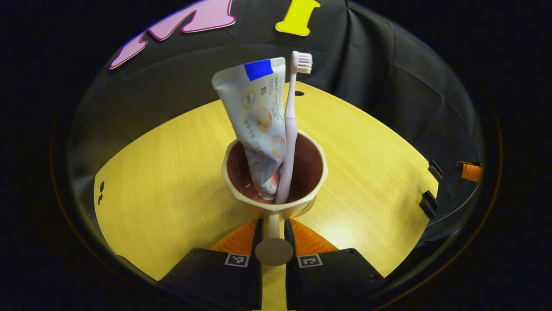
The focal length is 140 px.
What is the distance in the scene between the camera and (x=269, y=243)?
0.079 meters

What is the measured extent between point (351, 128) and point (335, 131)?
0.060 metres

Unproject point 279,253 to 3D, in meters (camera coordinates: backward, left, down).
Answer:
(-0.072, -0.002, 0.070)

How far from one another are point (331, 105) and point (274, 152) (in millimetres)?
411

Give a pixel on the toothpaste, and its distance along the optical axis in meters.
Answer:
(258, 112), 0.068 meters

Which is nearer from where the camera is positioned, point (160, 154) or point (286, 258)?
point (286, 258)

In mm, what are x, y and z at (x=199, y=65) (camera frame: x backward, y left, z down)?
(-255, 215, -300)

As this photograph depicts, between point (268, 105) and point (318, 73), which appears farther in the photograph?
point (318, 73)

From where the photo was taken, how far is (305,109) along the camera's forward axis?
0.373 meters

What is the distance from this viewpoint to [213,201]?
19.5cm

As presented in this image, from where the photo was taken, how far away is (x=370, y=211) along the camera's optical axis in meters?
0.181

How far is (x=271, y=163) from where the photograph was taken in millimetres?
95

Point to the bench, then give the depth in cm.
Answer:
(164, 172), 22.2 cm

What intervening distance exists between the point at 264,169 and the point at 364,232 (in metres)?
0.203

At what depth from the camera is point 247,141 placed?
0.073 meters

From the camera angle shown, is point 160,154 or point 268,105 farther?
point 160,154

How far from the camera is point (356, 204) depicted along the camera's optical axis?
192 mm

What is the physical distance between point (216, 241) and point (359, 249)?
216 mm

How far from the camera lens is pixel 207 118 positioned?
343 mm
